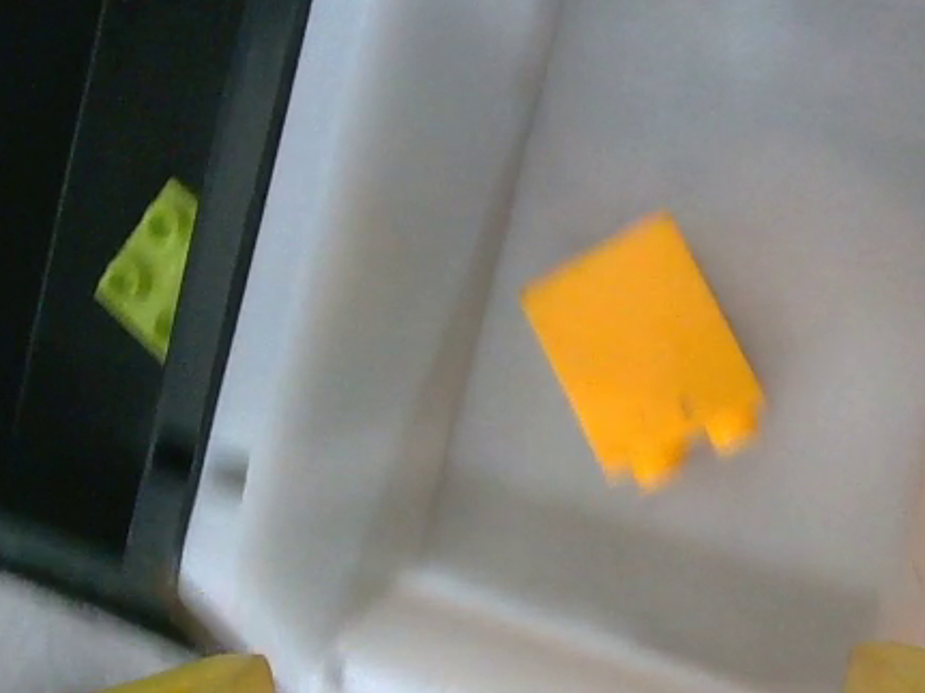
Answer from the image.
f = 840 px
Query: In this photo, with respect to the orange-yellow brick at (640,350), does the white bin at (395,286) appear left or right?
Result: Left.
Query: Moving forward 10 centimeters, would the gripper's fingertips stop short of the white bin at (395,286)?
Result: No.
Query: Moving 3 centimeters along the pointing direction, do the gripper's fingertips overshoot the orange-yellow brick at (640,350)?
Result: No.
